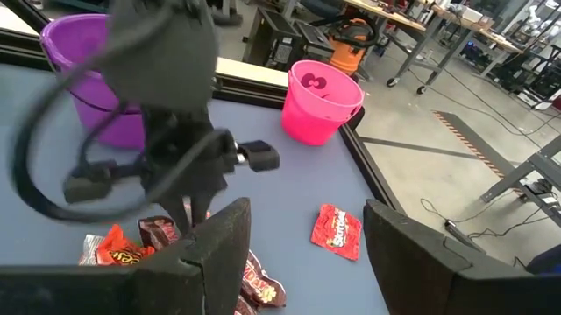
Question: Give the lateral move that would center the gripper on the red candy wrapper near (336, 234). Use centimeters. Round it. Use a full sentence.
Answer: For the fingers to line up with the red candy wrapper near (336, 234), the hand should shift 7 cm to the right.

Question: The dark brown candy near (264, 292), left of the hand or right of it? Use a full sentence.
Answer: To center on the dark brown candy near (264, 292), the arm must translate left.

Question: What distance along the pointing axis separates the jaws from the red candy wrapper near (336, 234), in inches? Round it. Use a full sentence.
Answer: Only counting the approach direction, the red candy wrapper near (336, 234) is forward of the fingertip plane by 10 in.

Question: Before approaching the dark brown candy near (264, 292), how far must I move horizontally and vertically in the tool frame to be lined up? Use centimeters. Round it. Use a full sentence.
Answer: To line the gripper up with the dark brown candy near (264, 292) in its own frame, it should move 3 cm to the left and 19 cm down.

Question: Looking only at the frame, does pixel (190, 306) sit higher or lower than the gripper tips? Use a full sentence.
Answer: In the frame, pixel (190, 306) appears lower than the gripper tips.

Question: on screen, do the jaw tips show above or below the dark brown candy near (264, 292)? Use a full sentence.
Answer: In the camera image, the jaw tips are above the dark brown candy near (264, 292).

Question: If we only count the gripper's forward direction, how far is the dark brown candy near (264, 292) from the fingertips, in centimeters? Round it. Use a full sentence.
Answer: Along the gripper's pointing direction, the dark brown candy near (264, 292) lies ahead of the fingertips by 14 cm.

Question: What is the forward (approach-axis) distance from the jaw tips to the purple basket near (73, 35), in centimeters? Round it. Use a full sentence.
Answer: The forward offset of the purple basket near (73, 35) from the gripper's fingertips along the gripper's pointing direction is 28 cm.

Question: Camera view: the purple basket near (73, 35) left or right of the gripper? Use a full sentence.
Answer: Aligning the TCP with the purple basket near (73, 35) requires a shift to the left.

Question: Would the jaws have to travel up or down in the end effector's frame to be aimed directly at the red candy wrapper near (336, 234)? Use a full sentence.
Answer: In the gripper frame, the vertical direction toward the red candy wrapper near (336, 234) is down.

